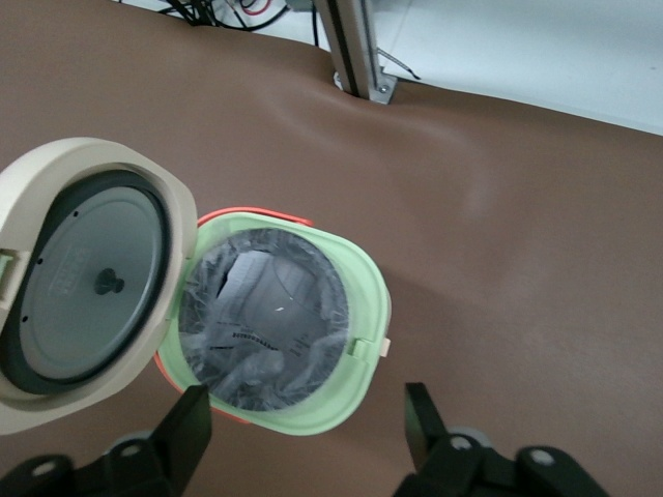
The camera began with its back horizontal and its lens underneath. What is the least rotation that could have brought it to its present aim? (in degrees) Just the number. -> 14
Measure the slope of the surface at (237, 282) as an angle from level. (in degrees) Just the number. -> 4
